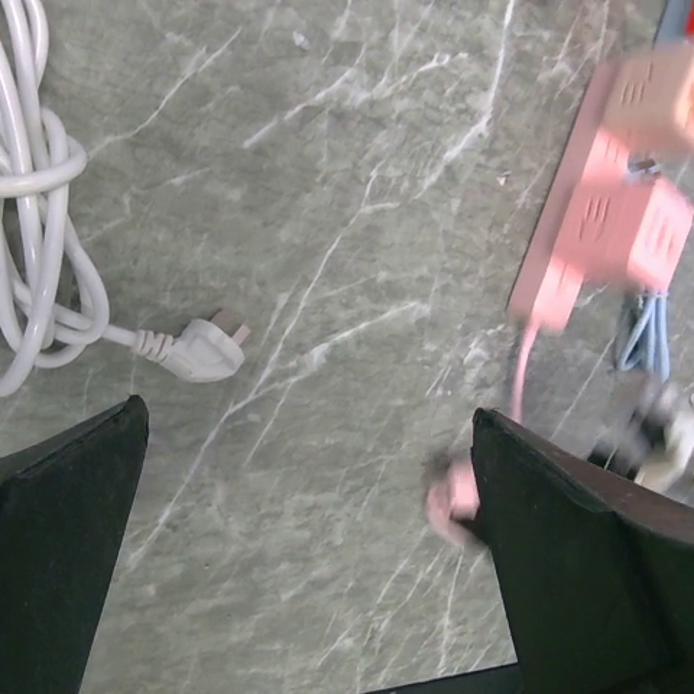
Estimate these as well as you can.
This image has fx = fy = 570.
<question>Range to the pink socket strip at (x=550, y=289)? Give it in millimetres.</question>
<answer>427 mm</answer>
<question>Range to the peach cube plug at (x=683, y=90)? Give it in millimetres.</question>
<answer>366 mm</answer>
<question>Range to the round pink plug at (x=448, y=506)? Give it in millimetres.</question>
<answer>415 mm</answer>
<question>Range to the white plug at (x=210, y=347)? Give it in millimetres.</question>
<answer>287 mm</answer>
<question>In the left-right direction, how far is the white plug at (x=210, y=347) from the fingers? Give it in millimetres.</question>
<answer>Left by 56 mm</answer>
<question>Where does the peach cube plug at (x=683, y=90) sit laterally compared with the fingertips? Give it in millimetres.</question>
<answer>Right by 233 mm</answer>
<question>Q: lateral offset of the round pink plug at (x=448, y=506) from the end effector's fingertips. Give it in millimetres.</question>
<answer>Right by 92 mm</answer>
